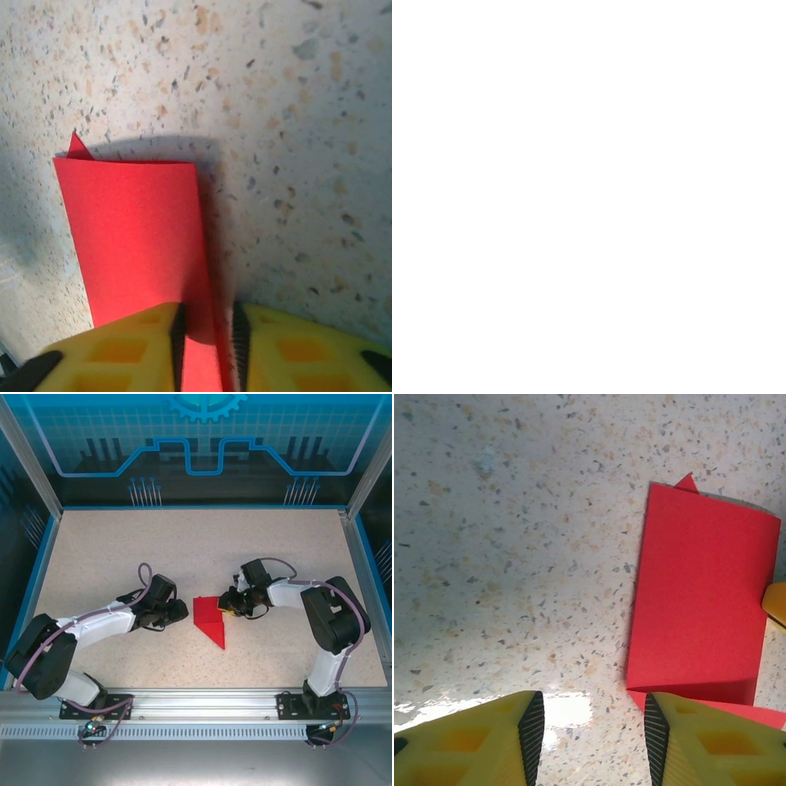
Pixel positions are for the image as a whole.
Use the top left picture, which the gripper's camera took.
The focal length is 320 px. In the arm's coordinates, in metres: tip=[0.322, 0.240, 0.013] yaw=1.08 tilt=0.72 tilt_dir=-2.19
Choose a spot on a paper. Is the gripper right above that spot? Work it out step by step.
Paper: at (135, 237)
Going straight down, the gripper lands at: (215, 313)
Offset right in the picture ≈ -0.036 m
Offset up in the picture ≈ 0.014 m
Picture right, in the arm's axes = (cos(yaw), sin(yaw)) = (cos(1.08), sin(1.08)) = (0.471, 0.882)
Picture up, in the arm's axes = (-sin(yaw), cos(yaw)) = (-0.882, 0.471)
Move = offset right · picture right + offset up · picture up = -0.036 · (0.471, 0.882) + 0.014 · (-0.882, 0.471) = (-0.029, -0.025) m
Goal = tip + move = (0.322, 0.240) + (-0.029, -0.025) = (0.293, 0.215) m
Length of the move = √((-0.029)² + (-0.025)²) = 0.038 m
Lined up (within 0.02 m)? 0.038 ≥ 0.02, so no
